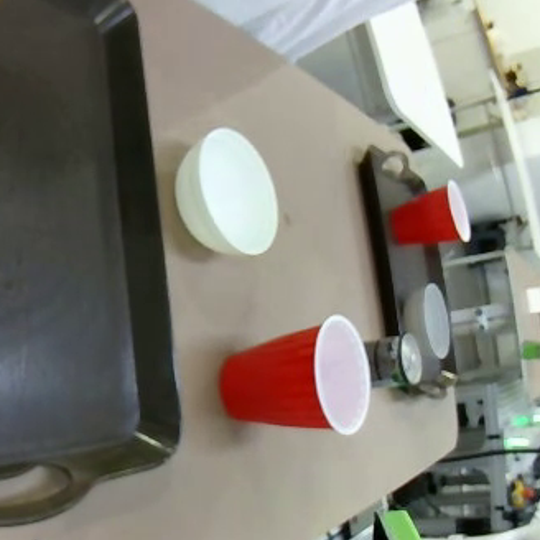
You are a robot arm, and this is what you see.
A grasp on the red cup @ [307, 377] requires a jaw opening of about 77 millimetres.
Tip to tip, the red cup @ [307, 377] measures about 129 millimetres.
